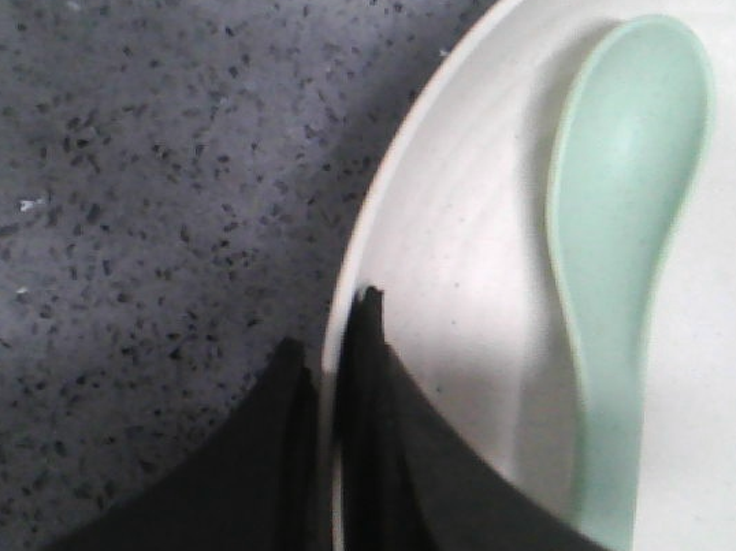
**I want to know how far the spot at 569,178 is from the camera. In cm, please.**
14.7 cm

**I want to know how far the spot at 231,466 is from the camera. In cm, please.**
7.6 cm

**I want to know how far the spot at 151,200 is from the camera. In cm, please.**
12.9 cm

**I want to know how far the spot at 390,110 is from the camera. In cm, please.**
14.6 cm

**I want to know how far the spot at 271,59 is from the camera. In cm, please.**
13.8 cm

